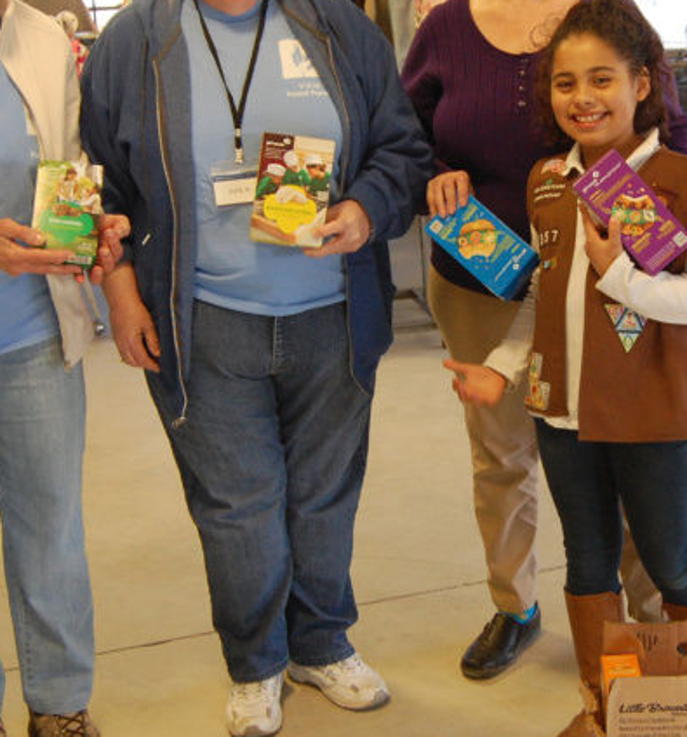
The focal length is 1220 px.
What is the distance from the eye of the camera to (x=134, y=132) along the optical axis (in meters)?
2.02

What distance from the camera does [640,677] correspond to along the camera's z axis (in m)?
1.63

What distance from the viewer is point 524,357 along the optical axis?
2.11 m

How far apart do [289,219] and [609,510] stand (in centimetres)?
73

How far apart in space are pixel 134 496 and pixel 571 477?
73.2 inches

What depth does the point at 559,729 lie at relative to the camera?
229 cm

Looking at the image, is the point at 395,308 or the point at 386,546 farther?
the point at 395,308

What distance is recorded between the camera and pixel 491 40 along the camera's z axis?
221 cm

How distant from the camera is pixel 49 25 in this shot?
6.57ft

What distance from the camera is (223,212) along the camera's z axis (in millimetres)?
2051

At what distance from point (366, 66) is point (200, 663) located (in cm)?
130

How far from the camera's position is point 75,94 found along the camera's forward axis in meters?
2.03

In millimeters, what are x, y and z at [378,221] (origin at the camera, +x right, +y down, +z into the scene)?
(60, -254, 2094)

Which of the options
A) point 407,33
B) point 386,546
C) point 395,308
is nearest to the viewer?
point 386,546

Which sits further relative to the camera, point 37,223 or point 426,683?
point 426,683

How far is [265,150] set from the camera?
194 centimetres

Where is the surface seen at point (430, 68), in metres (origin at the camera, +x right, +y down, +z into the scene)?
(0.17, -0.57, 2.30)

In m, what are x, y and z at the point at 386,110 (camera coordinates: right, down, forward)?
(0.08, -0.46, 2.17)

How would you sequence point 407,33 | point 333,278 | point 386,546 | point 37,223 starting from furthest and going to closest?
point 407,33 → point 386,546 → point 333,278 → point 37,223

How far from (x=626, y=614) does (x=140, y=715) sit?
1.04 meters

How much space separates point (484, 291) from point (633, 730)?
36.9 inches

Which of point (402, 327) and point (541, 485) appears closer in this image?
point (541, 485)

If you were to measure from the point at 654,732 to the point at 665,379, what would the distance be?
1.80ft
